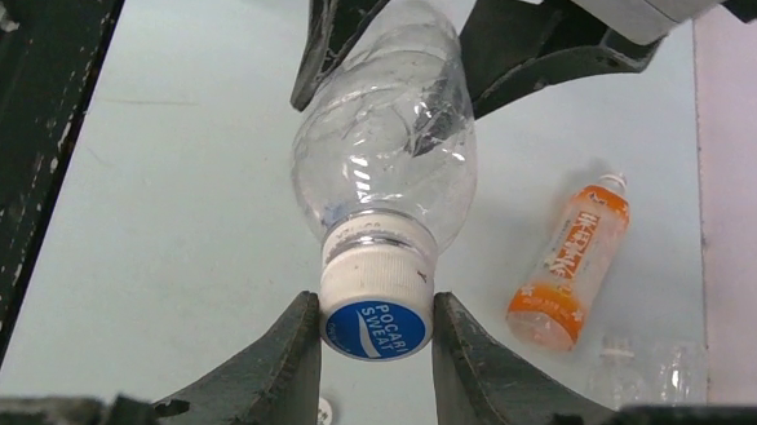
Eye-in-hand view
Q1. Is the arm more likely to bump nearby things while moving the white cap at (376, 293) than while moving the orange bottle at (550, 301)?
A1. no

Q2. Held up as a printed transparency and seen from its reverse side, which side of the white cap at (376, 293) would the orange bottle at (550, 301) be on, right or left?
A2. left

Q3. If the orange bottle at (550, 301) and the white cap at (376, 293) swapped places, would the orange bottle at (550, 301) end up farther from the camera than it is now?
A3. no

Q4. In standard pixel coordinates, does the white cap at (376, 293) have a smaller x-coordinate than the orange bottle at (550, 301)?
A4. yes

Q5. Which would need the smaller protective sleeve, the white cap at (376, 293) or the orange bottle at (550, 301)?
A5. the white cap

